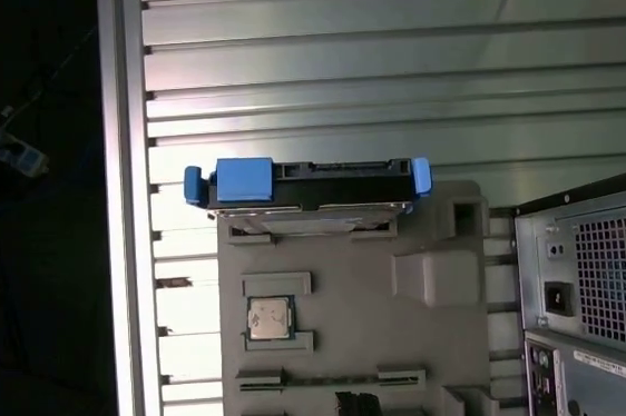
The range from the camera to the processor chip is 35.0 centimetres.
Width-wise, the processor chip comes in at 3.4 centimetres.
